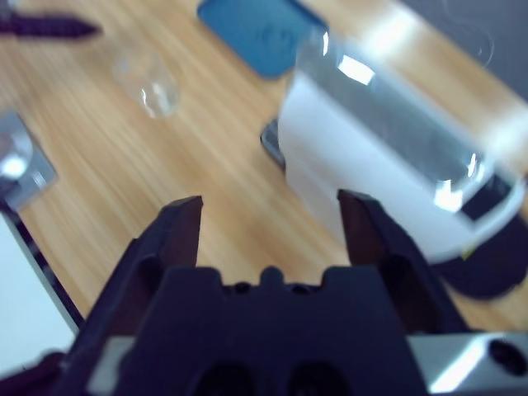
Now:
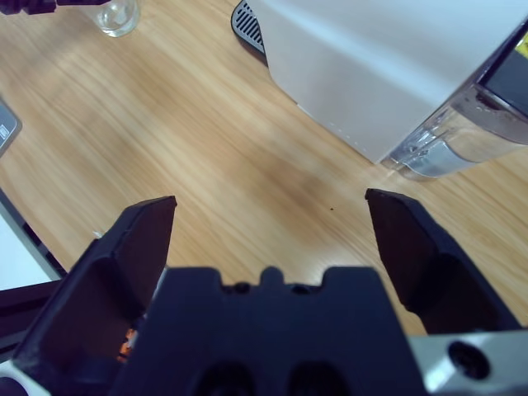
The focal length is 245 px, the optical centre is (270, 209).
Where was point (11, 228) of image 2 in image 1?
[31, 268]
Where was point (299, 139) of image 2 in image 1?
[299, 230]
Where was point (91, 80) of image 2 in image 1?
[131, 151]
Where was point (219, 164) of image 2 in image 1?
[232, 241]
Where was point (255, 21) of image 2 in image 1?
[277, 136]
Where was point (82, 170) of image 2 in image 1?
[111, 227]
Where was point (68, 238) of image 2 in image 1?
[89, 286]
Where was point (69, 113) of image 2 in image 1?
[107, 175]
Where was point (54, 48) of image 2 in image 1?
[99, 114]
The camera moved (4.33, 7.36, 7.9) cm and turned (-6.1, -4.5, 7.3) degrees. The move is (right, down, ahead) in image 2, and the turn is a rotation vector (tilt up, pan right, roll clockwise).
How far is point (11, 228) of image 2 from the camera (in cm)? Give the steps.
In image 1: (31, 268)
Lens distortion: too large to triangulate
Depth ~ 36.4 cm
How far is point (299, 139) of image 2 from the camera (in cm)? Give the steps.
In image 1: (299, 230)
Lens distortion: small
With the camera's turn undone = (299, 230) rotated by (6.1, 4.5, -7.3) degrees = (319, 199)
Parallax in y = 199 - 139 = 60 px
Pixels from centre = 199 - 209 = -10 px
Depth = (focal length * move down - pixels from centre * move ahead) / parallax = (245 * 7.36 - (-10) * 7.9) / 60 = (1803.2 - (-79)) / 60 = 1882.2 / 60 = 31.4 cm
